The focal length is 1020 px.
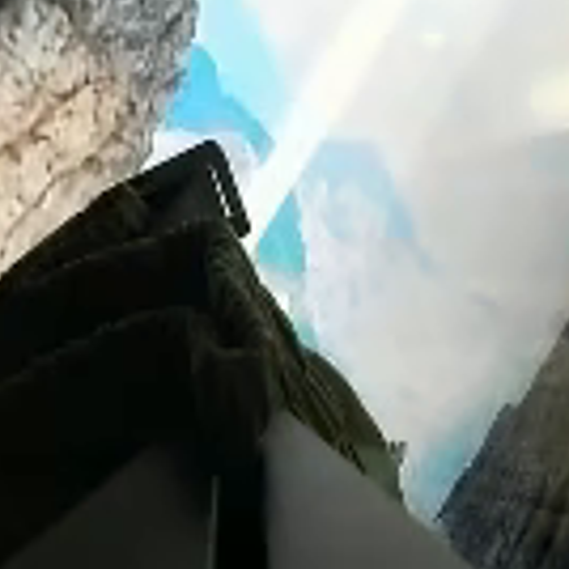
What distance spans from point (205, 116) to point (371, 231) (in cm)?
10.9

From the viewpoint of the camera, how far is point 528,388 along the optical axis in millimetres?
543

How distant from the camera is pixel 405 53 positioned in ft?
1.357

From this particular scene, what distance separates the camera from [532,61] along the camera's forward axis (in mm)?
506

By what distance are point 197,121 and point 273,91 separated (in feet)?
0.135

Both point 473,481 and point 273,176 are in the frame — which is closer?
point 273,176

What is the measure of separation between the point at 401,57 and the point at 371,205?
0.062 m

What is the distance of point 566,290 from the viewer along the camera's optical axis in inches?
22.32

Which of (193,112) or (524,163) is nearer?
(193,112)

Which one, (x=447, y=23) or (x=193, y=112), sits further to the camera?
(x=447, y=23)

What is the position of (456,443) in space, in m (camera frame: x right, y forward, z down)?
(0.081, 0.488, 0.075)

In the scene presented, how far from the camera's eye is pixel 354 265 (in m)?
0.401

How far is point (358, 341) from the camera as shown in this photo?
41.0cm

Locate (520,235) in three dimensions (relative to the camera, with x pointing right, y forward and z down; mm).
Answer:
(117, 515, -24)

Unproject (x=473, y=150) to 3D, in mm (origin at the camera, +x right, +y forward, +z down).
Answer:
(86, 468, -61)

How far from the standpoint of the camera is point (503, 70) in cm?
48.3

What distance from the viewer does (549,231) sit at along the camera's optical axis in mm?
543

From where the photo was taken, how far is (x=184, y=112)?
31.4cm

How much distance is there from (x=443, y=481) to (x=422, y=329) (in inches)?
3.20

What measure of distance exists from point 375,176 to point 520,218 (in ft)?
0.441

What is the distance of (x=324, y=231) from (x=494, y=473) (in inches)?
7.84
